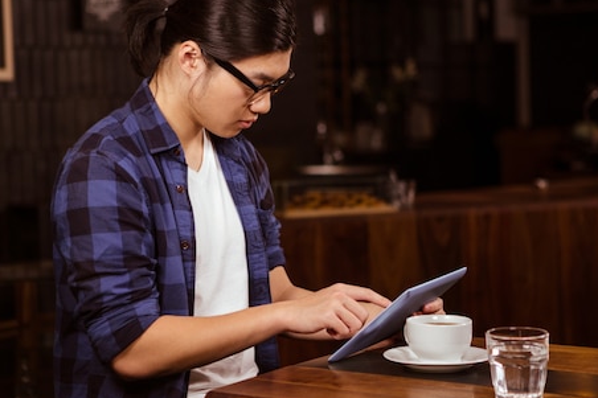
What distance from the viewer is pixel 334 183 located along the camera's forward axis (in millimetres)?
4575

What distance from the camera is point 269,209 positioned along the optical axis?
274 cm

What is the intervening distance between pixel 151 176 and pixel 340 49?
283 inches

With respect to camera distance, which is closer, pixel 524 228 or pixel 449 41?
pixel 524 228

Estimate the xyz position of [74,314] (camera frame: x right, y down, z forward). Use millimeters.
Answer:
(-423, 217, 2279)

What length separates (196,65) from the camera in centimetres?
239

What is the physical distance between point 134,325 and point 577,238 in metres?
2.59

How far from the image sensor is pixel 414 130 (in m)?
9.35

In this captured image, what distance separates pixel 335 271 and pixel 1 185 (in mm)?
2347

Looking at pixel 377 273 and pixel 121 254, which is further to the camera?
pixel 377 273

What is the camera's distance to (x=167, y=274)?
2.33 meters

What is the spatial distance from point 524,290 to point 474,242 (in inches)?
10.0

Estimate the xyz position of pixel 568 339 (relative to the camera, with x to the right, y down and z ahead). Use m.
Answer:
(0.96, 0.50, 4.37)

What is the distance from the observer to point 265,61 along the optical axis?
2377mm

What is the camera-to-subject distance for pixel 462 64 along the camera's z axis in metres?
10.3

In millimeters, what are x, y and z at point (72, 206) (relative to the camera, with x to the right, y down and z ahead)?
(-418, 15, 2224)

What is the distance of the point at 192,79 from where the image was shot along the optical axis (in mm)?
2408

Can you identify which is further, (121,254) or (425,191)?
(425,191)

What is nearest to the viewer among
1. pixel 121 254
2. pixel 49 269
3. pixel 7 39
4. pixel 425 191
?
pixel 121 254

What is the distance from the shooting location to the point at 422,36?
10.1m

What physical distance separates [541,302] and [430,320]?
7.21 feet

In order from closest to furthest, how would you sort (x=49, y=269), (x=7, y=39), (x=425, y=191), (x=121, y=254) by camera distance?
(x=121, y=254), (x=49, y=269), (x=7, y=39), (x=425, y=191)

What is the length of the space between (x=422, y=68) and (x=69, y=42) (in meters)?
4.54
